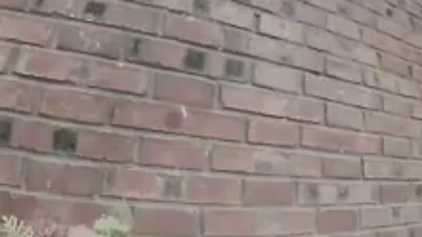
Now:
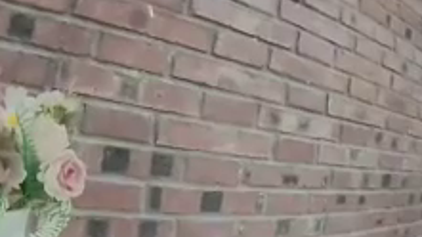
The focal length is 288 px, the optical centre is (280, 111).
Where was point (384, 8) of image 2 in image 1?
[404, 60]
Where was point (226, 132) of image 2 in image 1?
[268, 214]
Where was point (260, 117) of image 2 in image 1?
[299, 194]
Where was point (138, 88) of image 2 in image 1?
[181, 186]
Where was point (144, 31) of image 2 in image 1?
[180, 131]
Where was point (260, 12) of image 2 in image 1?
[286, 92]
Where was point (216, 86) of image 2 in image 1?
[254, 172]
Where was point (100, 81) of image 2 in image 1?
[144, 184]
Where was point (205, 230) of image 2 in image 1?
out of view
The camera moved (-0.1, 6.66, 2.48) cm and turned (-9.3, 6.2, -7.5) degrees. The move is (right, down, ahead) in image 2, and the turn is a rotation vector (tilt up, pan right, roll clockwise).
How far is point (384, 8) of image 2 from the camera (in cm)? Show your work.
In image 1: (404, 60)
Lens distortion: too large to triangulate
Depth by eye ≈ 84.8 cm
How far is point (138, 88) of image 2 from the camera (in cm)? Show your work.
In image 1: (181, 186)
Lens distortion: too large to triangulate
Depth by eye ≈ 46.1 cm
